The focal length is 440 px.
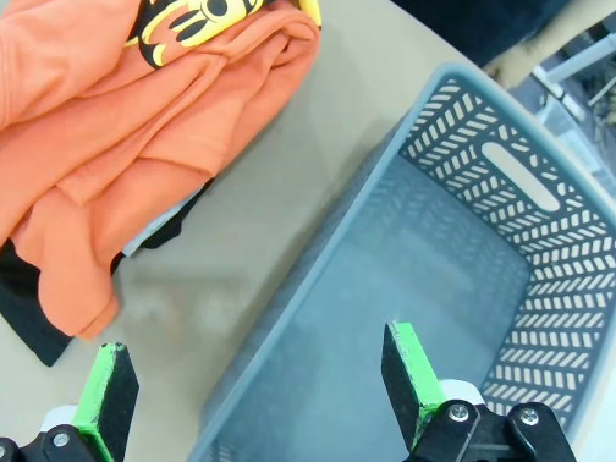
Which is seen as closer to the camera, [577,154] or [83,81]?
[83,81]

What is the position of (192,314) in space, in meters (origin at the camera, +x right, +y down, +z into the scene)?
(-0.085, 0.062, 0.319)

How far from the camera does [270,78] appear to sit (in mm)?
280

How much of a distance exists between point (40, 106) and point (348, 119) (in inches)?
10.01

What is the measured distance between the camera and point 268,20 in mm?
252

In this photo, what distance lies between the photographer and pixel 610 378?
16.42 inches

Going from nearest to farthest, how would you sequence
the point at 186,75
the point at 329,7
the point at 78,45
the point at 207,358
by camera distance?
the point at 78,45
the point at 186,75
the point at 207,358
the point at 329,7

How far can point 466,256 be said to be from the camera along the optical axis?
0.39 metres

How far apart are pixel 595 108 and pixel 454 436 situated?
2289mm

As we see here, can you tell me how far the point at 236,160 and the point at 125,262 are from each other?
11.8cm

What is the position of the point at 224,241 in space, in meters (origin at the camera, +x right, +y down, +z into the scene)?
(-0.064, 0.008, 0.335)

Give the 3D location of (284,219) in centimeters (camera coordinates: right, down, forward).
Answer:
(-1.9, -0.9, 35.1)

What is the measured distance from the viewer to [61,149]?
226 millimetres

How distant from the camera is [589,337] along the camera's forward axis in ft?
0.94

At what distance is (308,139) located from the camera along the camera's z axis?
369mm

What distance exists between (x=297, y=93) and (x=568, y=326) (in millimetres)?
302

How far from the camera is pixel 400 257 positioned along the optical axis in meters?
0.37

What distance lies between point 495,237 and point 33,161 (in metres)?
0.38

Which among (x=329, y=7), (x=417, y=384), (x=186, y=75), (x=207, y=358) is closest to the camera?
(x=417, y=384)

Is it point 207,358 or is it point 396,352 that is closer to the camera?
point 396,352

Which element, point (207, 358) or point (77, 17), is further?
point (207, 358)

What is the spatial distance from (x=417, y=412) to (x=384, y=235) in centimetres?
26.8

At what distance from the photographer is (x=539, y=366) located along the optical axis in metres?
0.32
